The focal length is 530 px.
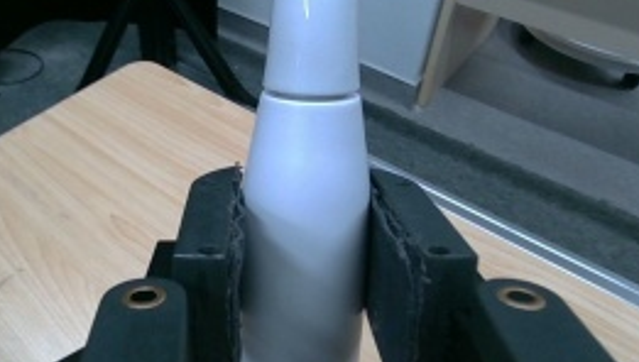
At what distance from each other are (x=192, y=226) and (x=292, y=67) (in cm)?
3.0

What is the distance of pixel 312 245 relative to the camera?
88mm

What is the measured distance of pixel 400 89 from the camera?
1519mm

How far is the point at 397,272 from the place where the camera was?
0.081 metres

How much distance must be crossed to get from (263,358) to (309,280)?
1.8 centimetres

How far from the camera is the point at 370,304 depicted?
0.096m

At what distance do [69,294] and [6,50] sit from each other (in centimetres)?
152.8

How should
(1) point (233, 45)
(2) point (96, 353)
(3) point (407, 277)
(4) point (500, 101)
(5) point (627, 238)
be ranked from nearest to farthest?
(2) point (96, 353), (3) point (407, 277), (5) point (627, 238), (4) point (500, 101), (1) point (233, 45)

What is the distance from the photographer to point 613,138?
1.499 m

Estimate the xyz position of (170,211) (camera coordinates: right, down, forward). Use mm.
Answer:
(-123, 25, 429)

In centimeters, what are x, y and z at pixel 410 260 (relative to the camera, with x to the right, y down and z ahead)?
(1.3, 1.1, 7.9)

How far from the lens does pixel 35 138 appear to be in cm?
47.5

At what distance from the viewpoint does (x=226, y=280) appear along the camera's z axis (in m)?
0.073

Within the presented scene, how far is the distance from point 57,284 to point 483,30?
1612 mm

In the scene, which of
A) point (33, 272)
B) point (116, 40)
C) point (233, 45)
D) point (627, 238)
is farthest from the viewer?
point (233, 45)

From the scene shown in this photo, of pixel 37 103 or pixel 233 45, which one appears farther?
pixel 233 45

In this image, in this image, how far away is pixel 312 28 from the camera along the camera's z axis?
84 millimetres

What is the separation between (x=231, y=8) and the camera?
5.534 feet

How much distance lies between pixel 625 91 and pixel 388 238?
181.9 cm

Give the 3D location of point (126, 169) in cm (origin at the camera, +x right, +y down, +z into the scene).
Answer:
(-17.2, -1.0, 45.8)

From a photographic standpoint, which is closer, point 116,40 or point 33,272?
point 33,272

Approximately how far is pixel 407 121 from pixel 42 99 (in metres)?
1.027

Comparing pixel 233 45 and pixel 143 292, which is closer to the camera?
pixel 143 292
